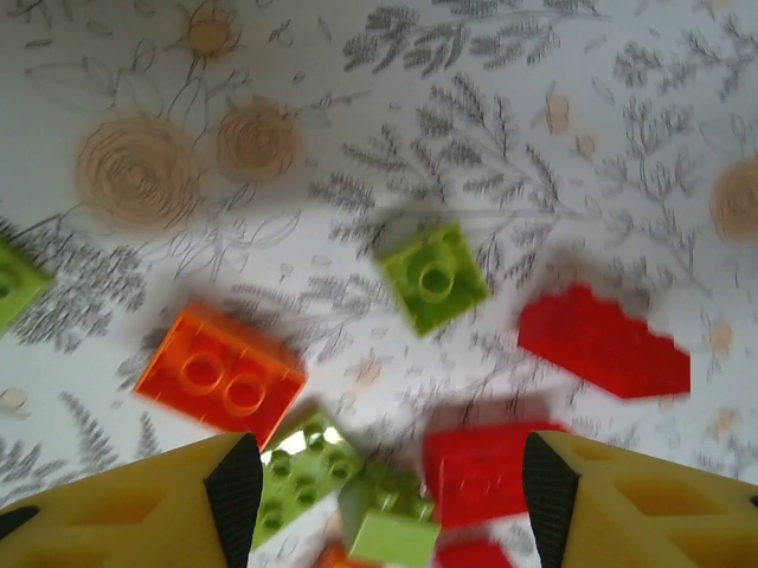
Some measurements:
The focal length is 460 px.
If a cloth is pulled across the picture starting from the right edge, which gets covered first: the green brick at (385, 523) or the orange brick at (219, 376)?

the green brick

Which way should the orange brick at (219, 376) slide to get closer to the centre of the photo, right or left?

right

